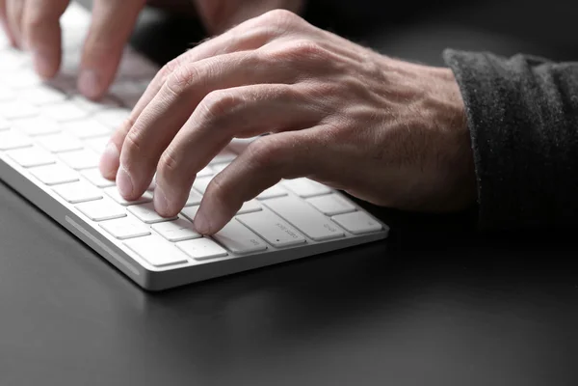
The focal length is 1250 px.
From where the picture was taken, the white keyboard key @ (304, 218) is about 51 centimeters away.
